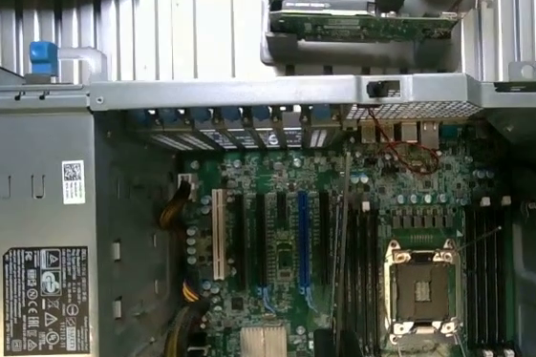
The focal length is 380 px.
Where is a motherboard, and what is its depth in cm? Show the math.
Location: (376, 238)
Opposite edges: (186, 271), (511, 259)
Apparent size = sqrt((511 - 186)^2 + (271 - 259)^2) = 325 px
True size: about 32.2 cm
Depth = focal length * true size / apparent size = 380 * 32.2 / 325 = 37.6 cm
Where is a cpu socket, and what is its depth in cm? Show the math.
Location: (418, 308)
Opposite edges: (422, 250), (422, 334)
Apparent size = 334 - 250 = 84 px
True size: about 8.2 cm
Depth = focal length * true size / apparent size = 380 * 8.2 / 84 = 37.1 cm
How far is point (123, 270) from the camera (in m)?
0.258
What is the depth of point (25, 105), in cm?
21.9
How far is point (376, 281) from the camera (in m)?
0.370
